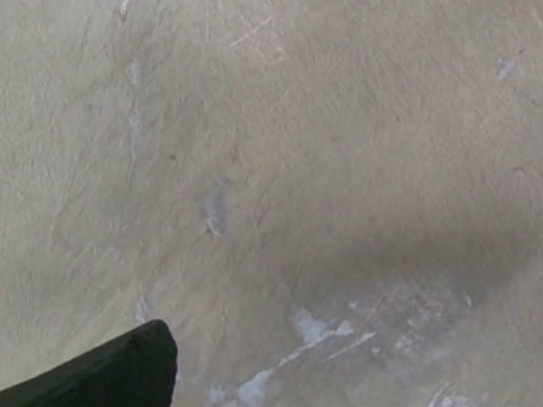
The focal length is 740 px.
The spot at (0, 16) appears at a camera distance of 17 centimetres.
The spot at (466, 144) has a depth from the camera of 17 centimetres.
Relative to the camera, the spot at (154, 271) sits at a depth of 18 centimetres.
Looking through the camera, the spot at (536, 383) is about 18 centimetres away.
The distance between the lens and the spot at (326, 81) is 17 centimetres.
The spot at (154, 271) and the spot at (486, 95) are 9 centimetres apart.
Taking depth into account, the spot at (466, 144) and the spot at (326, 81) are 4 centimetres apart.
